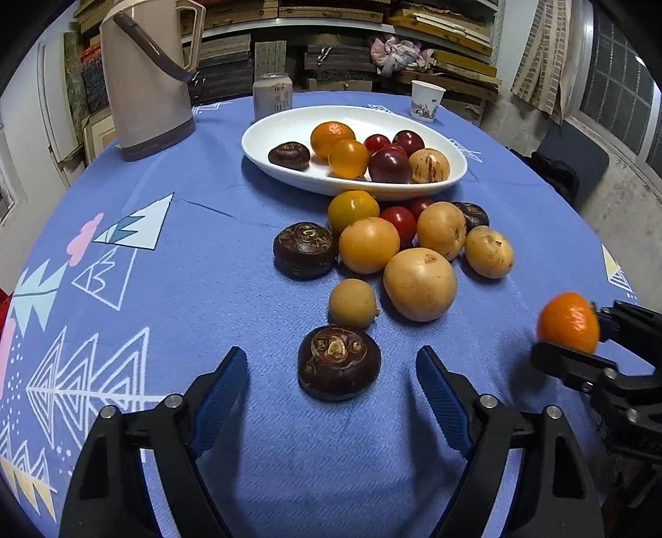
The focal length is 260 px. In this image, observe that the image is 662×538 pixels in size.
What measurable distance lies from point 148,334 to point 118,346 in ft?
0.094

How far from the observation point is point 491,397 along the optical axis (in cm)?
7.0

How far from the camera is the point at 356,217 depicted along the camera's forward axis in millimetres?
167

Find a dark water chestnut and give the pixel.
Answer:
[339,362]

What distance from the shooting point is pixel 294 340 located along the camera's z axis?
141 millimetres

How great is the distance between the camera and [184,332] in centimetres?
13.7

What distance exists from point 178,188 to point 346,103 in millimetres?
419

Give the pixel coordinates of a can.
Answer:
[272,96]

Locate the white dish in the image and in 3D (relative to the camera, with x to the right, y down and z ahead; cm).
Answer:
[286,128], at (-6.2, -20.7, 29.6)

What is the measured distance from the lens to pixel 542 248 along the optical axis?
211 mm

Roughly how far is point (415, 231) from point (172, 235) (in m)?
0.201

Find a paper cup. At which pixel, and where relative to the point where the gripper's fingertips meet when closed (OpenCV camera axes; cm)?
(427, 100), offset (19.2, -39.9, 26.1)

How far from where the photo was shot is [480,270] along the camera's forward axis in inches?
6.56

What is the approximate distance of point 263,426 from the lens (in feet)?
0.361

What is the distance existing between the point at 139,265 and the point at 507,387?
28.6 centimetres

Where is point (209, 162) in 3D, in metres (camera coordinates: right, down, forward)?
(-0.155, -0.151, 0.269)

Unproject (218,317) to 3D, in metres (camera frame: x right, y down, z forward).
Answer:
(-0.071, 0.022, 0.146)

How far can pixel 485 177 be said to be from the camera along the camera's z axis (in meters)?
0.291

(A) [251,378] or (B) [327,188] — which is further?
(B) [327,188]

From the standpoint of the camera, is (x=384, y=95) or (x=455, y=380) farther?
(x=384, y=95)

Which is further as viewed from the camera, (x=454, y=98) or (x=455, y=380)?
(x=454, y=98)

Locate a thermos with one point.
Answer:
[145, 79]
